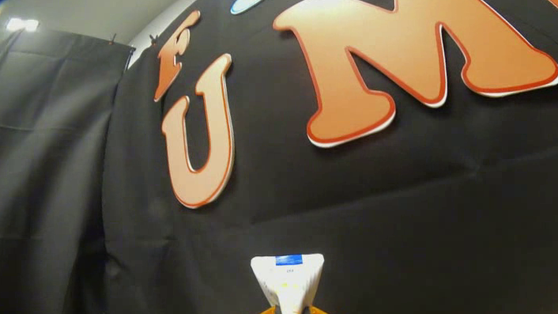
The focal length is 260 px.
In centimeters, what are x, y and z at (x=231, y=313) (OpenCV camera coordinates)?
(-9.2, 31.9, 37.4)

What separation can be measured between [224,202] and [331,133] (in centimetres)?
22.3

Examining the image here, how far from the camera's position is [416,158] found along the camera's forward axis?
238mm

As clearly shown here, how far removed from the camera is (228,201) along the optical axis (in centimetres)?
40.4

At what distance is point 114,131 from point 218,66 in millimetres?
508

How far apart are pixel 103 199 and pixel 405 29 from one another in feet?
2.83

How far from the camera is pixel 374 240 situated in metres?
0.25

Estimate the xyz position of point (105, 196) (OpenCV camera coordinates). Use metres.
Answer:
(-0.543, 0.112, 0.644)

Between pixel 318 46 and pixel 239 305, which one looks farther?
pixel 239 305

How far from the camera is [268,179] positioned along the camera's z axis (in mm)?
356

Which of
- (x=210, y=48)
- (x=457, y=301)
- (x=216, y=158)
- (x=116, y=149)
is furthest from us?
(x=116, y=149)

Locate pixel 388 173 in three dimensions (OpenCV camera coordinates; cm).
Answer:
(11.8, 1.7, 25.5)

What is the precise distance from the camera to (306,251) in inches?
11.94

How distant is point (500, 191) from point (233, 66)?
46.6cm

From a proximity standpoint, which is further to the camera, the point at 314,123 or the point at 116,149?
the point at 116,149

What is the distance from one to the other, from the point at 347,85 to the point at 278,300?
10.78 inches

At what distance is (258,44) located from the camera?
16.38 inches

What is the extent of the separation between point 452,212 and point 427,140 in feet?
0.29

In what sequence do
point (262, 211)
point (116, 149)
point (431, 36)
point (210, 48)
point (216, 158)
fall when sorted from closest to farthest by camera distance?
point (431, 36) → point (262, 211) → point (216, 158) → point (210, 48) → point (116, 149)

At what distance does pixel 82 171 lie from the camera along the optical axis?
61.9 cm

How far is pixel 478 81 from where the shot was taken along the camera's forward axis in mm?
198

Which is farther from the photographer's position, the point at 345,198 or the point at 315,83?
the point at 315,83

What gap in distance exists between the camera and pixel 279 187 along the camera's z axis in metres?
0.34
